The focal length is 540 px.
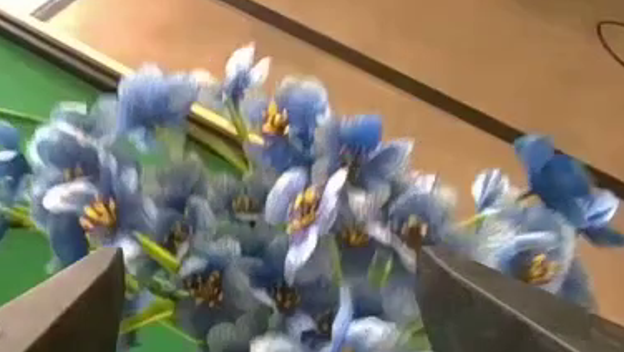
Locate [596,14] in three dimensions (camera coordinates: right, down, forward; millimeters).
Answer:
(1050, -605, 2191)

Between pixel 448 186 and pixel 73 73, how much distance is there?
1269 millimetres

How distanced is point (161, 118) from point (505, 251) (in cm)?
11.4

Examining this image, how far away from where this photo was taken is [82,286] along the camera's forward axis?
8.0 centimetres

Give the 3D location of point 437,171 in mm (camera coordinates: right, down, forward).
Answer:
(354, -12, 1635)

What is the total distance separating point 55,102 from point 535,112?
5.434ft

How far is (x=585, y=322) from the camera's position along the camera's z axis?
7.9cm

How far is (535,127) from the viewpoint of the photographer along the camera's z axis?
1811mm

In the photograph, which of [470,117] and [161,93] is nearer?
[161,93]

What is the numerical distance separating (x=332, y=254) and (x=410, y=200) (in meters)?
0.03

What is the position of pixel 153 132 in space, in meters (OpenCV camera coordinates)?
(-0.055, -0.015, 0.182)

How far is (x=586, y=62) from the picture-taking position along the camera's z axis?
202.8 centimetres

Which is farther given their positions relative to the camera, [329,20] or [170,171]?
[329,20]

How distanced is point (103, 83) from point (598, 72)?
1921mm

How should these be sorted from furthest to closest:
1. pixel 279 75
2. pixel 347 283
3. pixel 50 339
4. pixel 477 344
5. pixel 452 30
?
pixel 452 30 → pixel 279 75 → pixel 347 283 → pixel 477 344 → pixel 50 339

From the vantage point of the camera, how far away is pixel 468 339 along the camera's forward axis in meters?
0.09

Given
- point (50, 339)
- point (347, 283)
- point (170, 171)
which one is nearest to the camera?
point (50, 339)

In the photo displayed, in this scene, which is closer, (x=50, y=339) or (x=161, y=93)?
(x=50, y=339)

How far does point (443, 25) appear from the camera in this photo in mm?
2008

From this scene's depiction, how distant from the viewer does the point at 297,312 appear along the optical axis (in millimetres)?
150

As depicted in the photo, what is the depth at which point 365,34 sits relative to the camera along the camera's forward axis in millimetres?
1909

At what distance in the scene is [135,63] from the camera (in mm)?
1643

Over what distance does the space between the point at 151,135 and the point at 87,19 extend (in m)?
1.76
